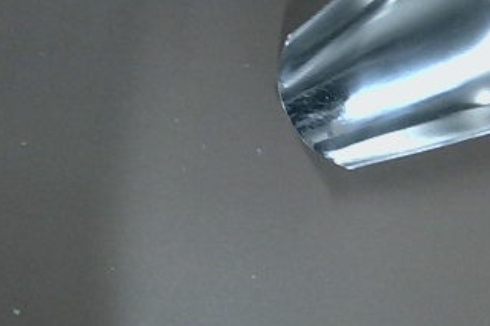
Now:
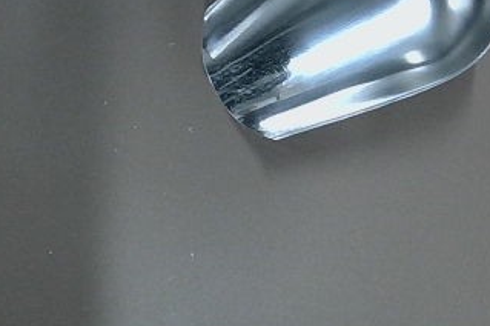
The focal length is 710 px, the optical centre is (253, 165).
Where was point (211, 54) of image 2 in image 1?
[285, 84]
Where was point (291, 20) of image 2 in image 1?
[368, 53]
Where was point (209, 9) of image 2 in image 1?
[286, 38]
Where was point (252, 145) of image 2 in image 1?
[322, 171]
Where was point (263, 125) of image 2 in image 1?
[335, 153]
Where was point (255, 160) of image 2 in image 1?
[324, 185]
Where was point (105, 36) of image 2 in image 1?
[179, 54]
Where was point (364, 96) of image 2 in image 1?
[439, 130]
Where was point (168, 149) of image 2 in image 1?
[236, 171]
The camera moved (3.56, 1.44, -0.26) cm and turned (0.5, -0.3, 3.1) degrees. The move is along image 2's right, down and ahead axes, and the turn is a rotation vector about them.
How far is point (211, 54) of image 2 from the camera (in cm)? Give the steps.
Same point in image 1: (285, 84)
Lens distortion: small
Corrected for the turn = (285, 84) rotated by (-0.5, 0.3, -3.1) degrees = (284, 89)
Shift in x = 284 − 211 = 73 px
Pixels from centre = 284 − 253 = 31 px
Depth = (focal length × move right − pixels from centre × move ahead) ÷ shift = (710 × 3.56 − 31 × (-0.26)) ÷ 73 = (2527.6 − (-8.06)) ÷ 73 = 2535.66 ÷ 73 = 34.7 cm
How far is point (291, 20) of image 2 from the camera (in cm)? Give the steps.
Same point in image 1: (368, 53)
Lens distortion: small
Corrected for the turn = (368, 53) rotated by (-0.5, 0.3, -3.1) degrees = (366, 53)
Shift in x = 366 − 291 = 75 px
Pixels from centre = 366 − 253 = 113 px
Depth = (focal length × move right − pixels from centre × move ahead) ÷ shift = (710 × 3.56 − 113 × (-0.26)) ÷ 75 = (2527.6 − (-29.38)) ÷ 75 = 2556.98 ÷ 75 = 34.1 cm
